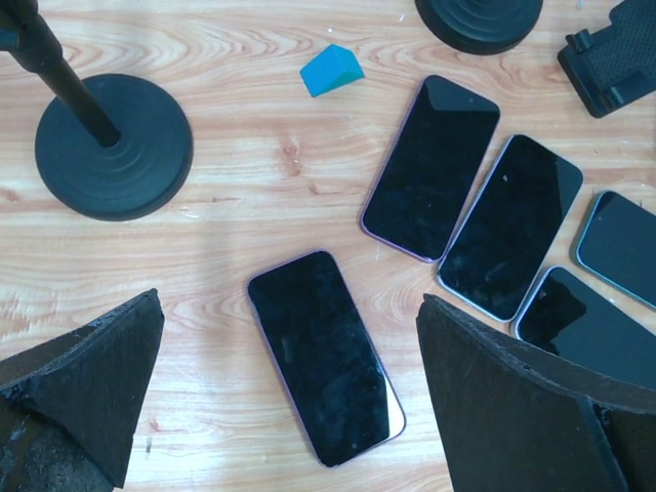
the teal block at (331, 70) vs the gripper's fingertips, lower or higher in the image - higher
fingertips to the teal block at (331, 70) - 254 millimeters
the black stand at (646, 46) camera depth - 329 millimeters
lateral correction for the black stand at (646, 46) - right
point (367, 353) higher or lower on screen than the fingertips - lower
